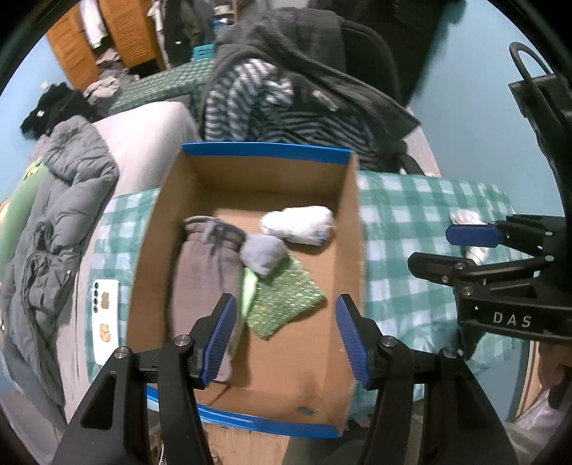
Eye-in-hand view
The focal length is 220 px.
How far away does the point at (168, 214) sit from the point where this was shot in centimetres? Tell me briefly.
Its depth is about 25.1cm.
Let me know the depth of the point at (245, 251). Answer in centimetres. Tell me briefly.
The depth is 27.2cm.
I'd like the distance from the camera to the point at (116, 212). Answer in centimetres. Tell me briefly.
It's roughly 34.4cm from the lens.
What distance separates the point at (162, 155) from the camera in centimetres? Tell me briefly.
The point at (162, 155) sits about 79.7cm away.
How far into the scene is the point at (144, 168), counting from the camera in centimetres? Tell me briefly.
72.3cm or so.
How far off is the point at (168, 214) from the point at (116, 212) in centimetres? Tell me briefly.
I'd say 21.4cm.
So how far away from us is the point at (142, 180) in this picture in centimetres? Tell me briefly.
Maybe 71.3cm.
